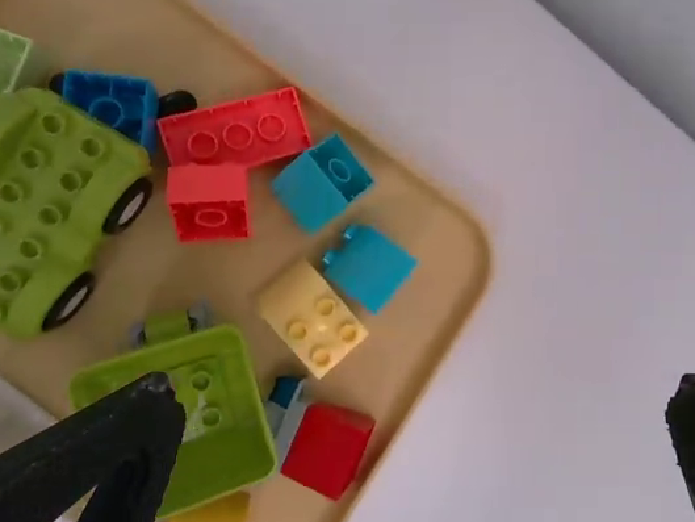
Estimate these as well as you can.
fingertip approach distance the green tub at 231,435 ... 0.082 m.
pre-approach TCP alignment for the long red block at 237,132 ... 0.086 m to the left; 0.003 m up.
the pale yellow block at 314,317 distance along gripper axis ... 0.124 m.
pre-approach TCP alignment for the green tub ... 0.079 m to the left; 0.103 m down.
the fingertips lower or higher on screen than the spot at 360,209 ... Lower.
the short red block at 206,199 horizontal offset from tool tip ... 0.089 m to the left.
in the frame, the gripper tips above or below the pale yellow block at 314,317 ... Below.
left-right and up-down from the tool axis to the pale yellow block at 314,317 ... 0.049 m to the left; 0.074 m down.
